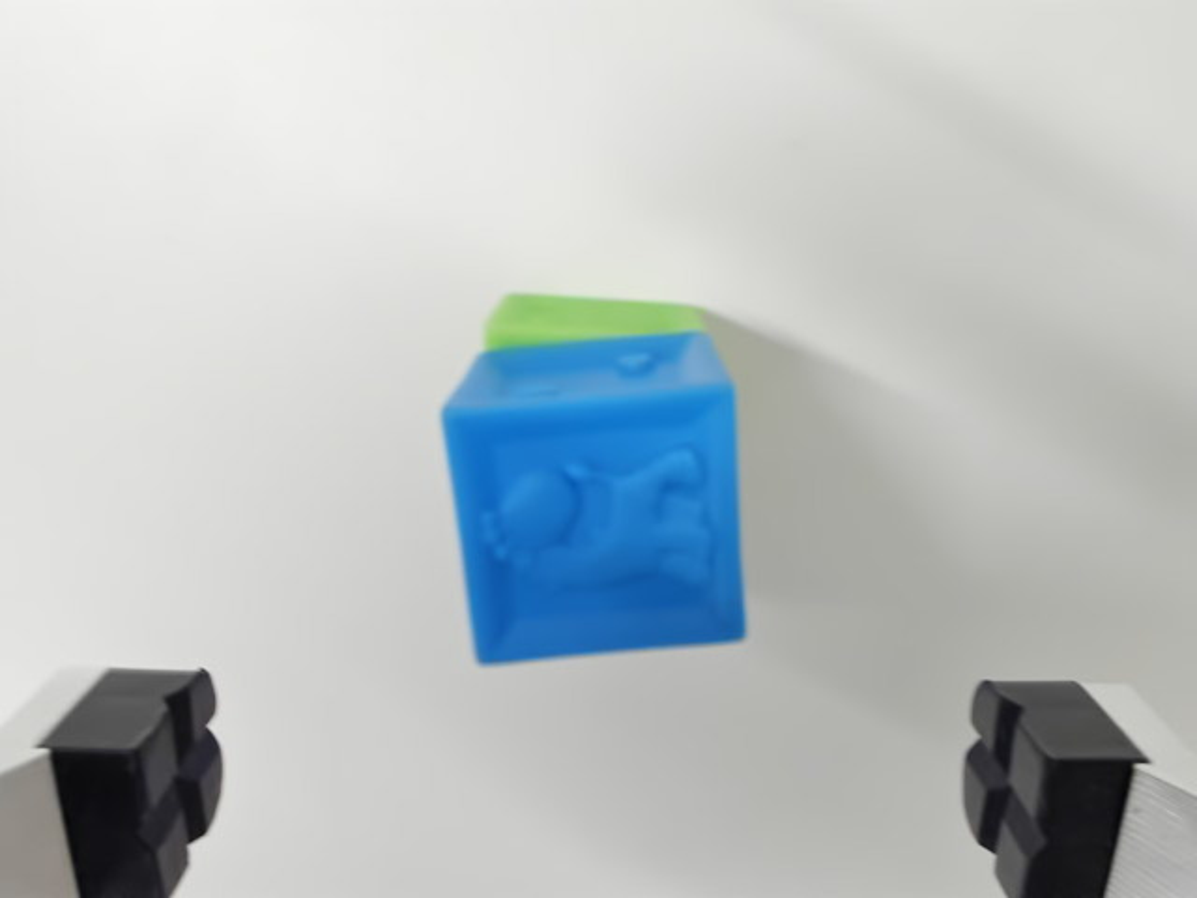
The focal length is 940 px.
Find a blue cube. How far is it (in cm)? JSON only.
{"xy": [591, 449], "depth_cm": 17.7}
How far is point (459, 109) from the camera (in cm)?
25.3
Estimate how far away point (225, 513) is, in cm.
28.4
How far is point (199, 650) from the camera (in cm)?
29.5
